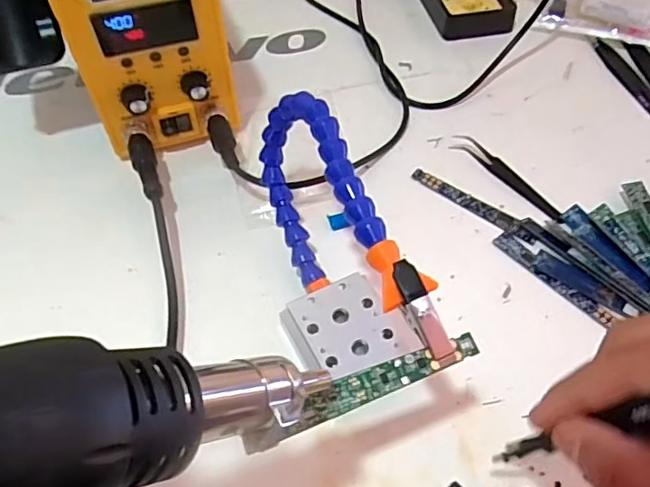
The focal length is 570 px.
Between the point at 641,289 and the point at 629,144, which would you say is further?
the point at 629,144

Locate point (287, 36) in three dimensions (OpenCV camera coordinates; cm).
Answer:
(-3.4, -18.9, 52.4)

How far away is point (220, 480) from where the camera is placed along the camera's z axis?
0.988 ft

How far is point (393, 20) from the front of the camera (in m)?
0.539

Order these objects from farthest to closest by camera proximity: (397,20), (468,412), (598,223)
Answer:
(397,20) > (598,223) > (468,412)

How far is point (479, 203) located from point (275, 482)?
0.764 feet

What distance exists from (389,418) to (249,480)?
0.268ft

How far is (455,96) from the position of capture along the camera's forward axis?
18.57 inches

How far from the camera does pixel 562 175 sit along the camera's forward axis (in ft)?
1.368

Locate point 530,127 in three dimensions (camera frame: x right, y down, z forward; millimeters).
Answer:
(165, -93, 448)

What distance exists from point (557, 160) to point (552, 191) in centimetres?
3.2

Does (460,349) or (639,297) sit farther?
(639,297)

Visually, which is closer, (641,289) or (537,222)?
(641,289)

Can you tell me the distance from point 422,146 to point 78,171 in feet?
0.852

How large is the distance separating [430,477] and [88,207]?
29.2 cm

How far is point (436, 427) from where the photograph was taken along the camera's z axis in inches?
12.37

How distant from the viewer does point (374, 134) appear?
0.445 meters

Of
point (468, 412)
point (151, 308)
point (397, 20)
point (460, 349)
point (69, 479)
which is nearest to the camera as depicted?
point (69, 479)

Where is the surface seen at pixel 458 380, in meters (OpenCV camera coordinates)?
(0.079, 0.081, 0.332)

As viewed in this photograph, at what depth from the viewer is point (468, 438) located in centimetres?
31.0

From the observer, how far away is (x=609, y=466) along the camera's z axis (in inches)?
7.20

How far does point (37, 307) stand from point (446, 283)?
0.809 feet

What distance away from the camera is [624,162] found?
429 mm
